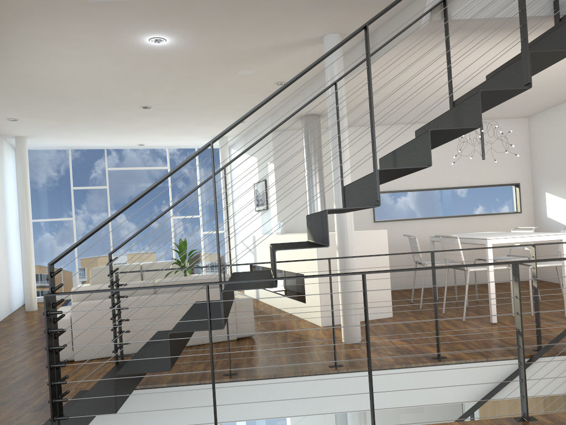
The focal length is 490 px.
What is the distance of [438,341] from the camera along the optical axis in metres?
3.22

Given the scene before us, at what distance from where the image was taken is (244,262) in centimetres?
696

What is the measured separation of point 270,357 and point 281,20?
7.92ft

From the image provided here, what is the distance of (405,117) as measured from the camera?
20.0 ft

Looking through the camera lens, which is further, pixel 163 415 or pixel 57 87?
pixel 57 87

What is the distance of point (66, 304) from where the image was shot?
16.4 feet

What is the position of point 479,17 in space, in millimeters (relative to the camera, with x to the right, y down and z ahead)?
(1275, -1347, 3179)

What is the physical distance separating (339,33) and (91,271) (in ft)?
14.6

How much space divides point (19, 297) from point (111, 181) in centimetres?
225

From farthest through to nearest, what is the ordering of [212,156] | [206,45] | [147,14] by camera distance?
[206,45], [147,14], [212,156]

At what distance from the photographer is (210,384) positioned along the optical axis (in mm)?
3075

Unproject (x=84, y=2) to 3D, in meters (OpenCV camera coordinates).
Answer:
(-1.24, -1.39, 3.05)

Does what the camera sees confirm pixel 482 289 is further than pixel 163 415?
Yes

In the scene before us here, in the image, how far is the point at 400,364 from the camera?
3.15 m

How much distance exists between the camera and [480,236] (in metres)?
4.63

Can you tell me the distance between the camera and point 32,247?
680cm

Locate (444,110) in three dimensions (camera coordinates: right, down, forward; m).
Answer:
(1.93, -1.37, 5.85)

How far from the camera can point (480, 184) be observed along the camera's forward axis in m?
6.60

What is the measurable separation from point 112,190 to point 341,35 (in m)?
5.47

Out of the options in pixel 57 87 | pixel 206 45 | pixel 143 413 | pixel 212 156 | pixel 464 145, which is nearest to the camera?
pixel 212 156

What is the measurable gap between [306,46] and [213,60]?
2.70 ft

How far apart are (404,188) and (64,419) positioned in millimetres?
5303
